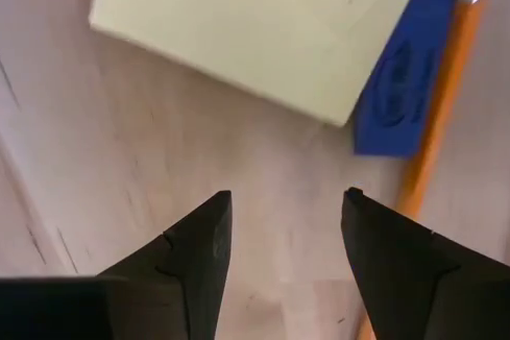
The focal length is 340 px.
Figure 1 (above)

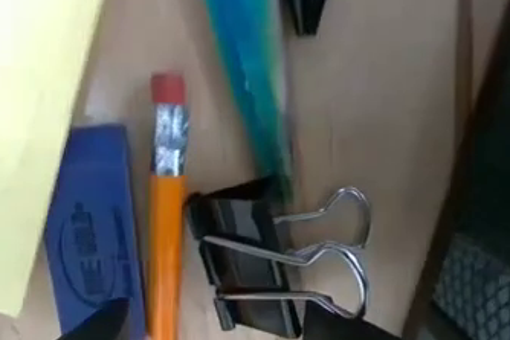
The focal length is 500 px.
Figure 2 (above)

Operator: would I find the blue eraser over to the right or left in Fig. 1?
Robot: right
